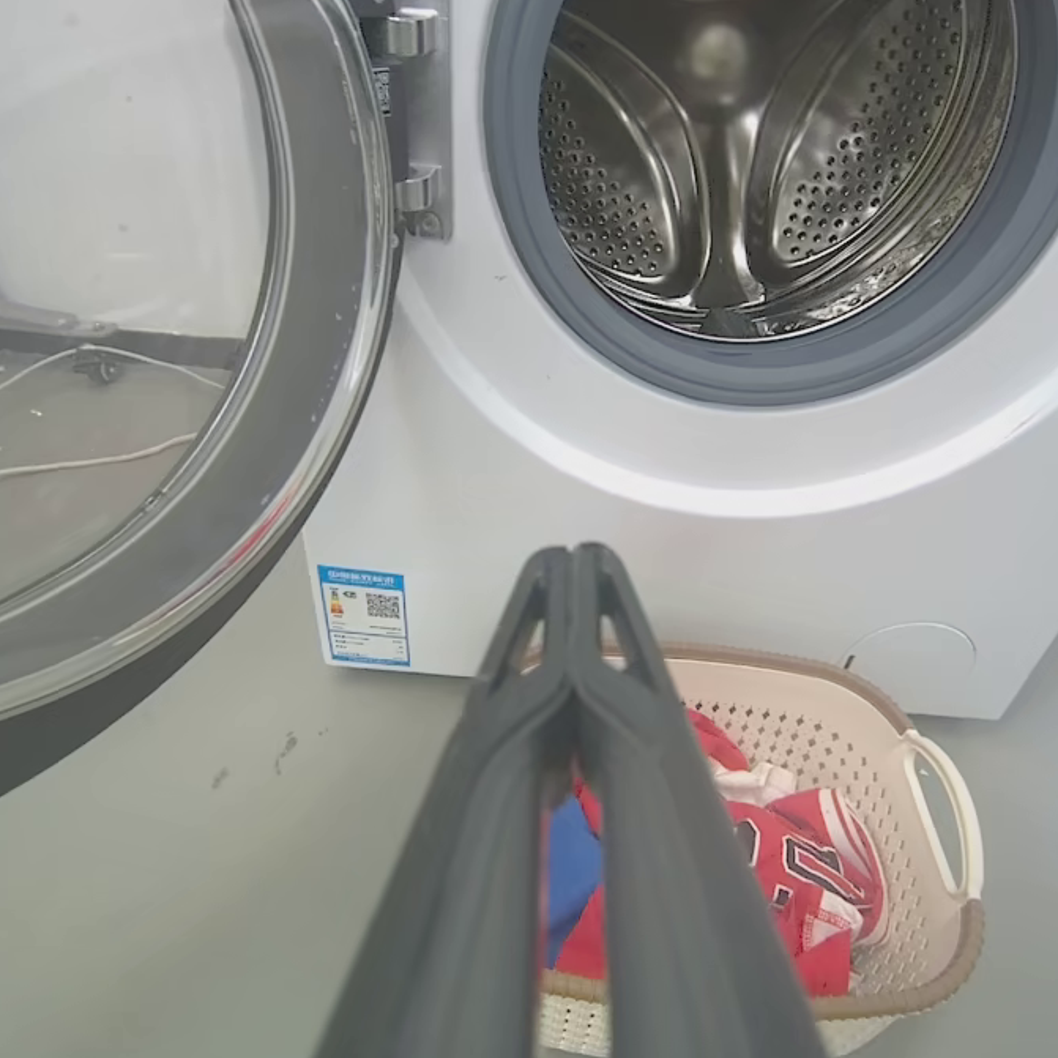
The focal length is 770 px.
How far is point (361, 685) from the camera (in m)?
0.70
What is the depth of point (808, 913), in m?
0.46
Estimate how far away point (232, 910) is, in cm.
53.5
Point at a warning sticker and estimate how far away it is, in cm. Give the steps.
Position in the image: (357, 590)
Endpoints: (322, 616), (406, 616)
Size in the image = 406 − 322 = 84 px
Real size ≈ 7.0 cm
Depth = focal length × real size ÷ size in the image = 770 × 7.0 ÷ 84 = 64.2 cm
